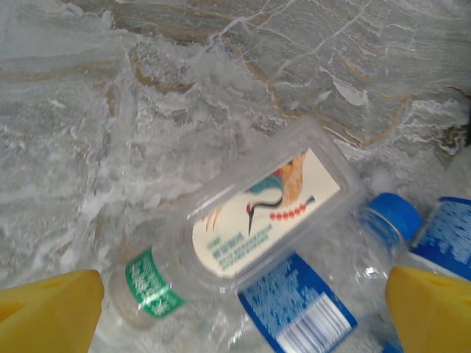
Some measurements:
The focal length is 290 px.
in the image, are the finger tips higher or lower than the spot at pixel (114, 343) Higher.
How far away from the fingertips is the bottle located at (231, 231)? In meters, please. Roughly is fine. 0.05 m.
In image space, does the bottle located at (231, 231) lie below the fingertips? No.
